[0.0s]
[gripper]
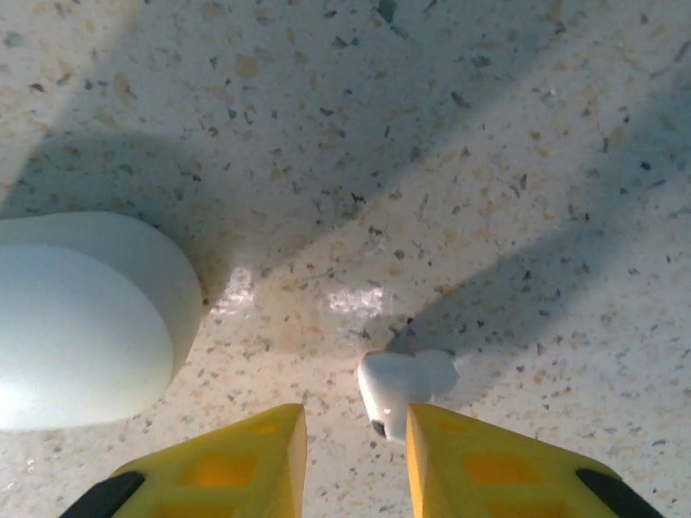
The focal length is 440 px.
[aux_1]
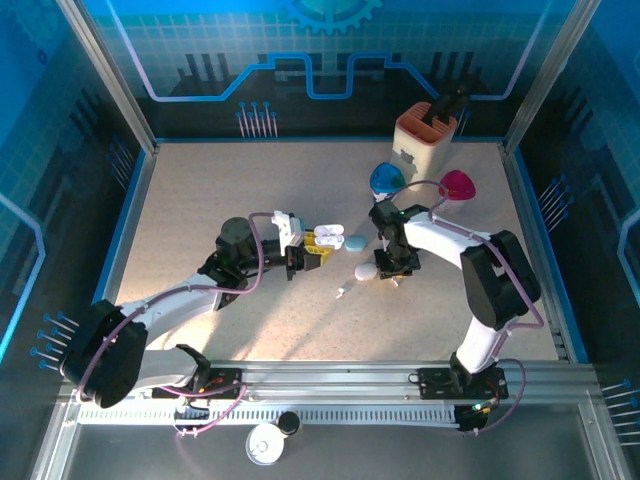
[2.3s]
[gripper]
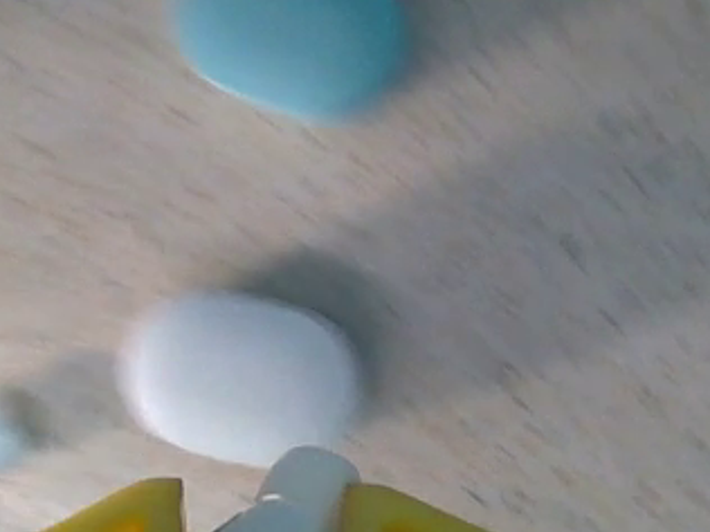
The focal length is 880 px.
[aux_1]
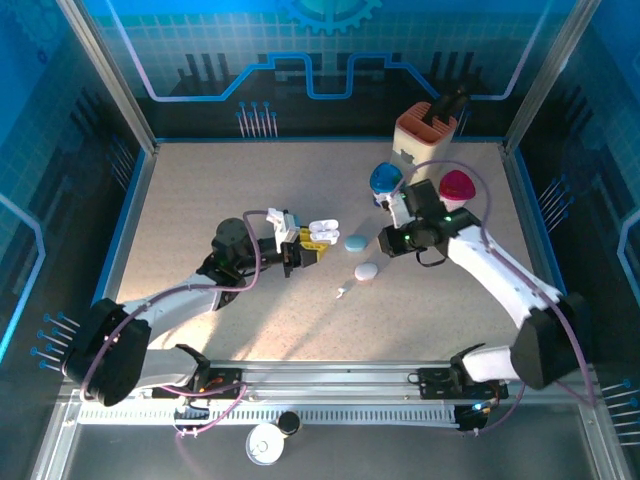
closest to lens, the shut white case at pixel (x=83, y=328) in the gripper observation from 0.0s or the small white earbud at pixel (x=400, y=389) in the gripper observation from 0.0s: shut white case
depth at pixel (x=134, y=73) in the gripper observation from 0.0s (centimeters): 8
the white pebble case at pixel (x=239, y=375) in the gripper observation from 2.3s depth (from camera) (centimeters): 21
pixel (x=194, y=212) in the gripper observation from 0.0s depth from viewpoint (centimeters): 9
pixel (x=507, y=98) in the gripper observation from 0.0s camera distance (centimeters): 8
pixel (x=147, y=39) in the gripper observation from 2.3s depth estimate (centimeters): 24
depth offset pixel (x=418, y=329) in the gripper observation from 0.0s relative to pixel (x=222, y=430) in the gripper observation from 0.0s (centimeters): 3
